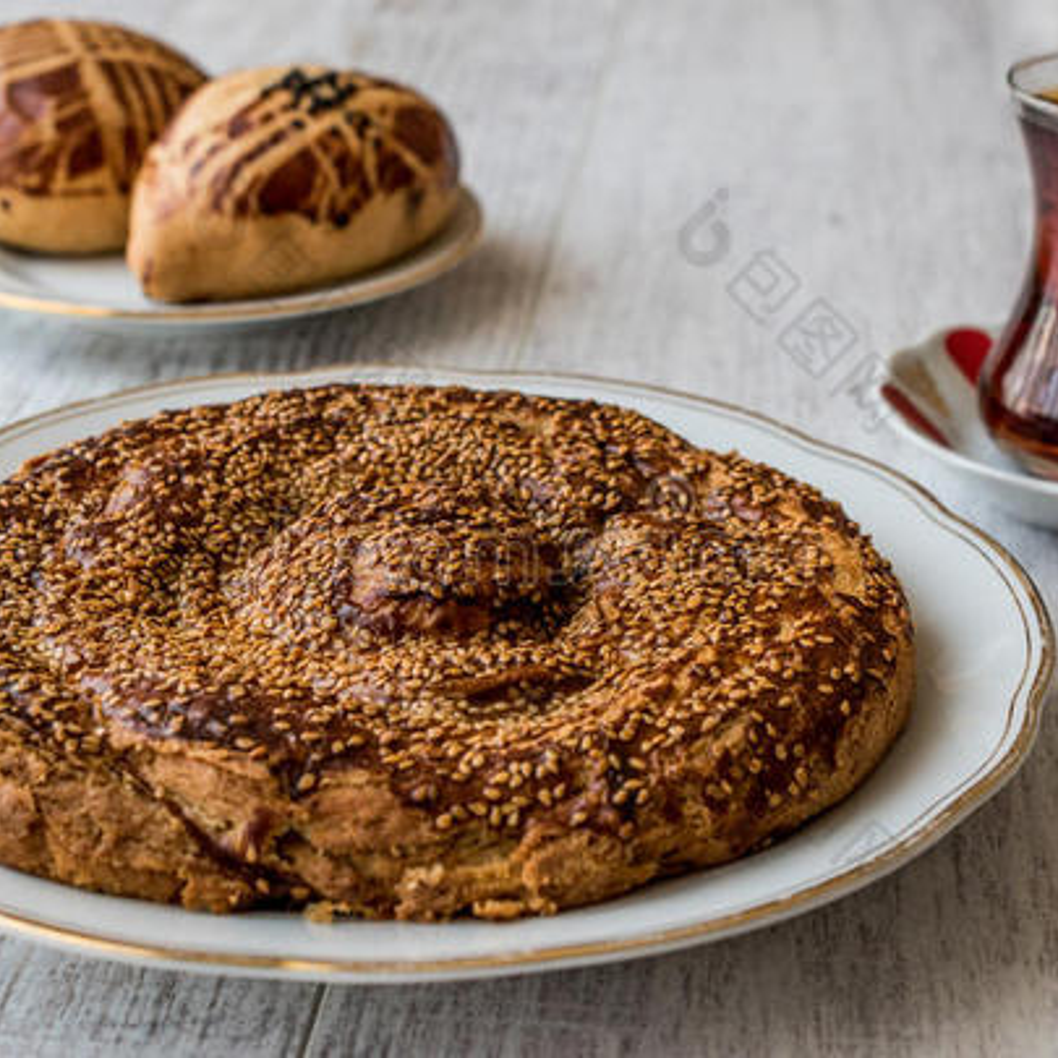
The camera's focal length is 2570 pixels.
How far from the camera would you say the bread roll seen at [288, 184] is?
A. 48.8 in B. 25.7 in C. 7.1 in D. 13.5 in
B.
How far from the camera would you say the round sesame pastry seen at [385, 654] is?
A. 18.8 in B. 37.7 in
A.
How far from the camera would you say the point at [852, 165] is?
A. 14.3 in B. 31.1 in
B.
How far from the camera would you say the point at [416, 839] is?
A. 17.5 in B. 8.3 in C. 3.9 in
A.
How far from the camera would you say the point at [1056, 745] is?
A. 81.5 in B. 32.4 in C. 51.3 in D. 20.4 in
D.
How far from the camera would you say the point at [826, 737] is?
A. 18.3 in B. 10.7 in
A.
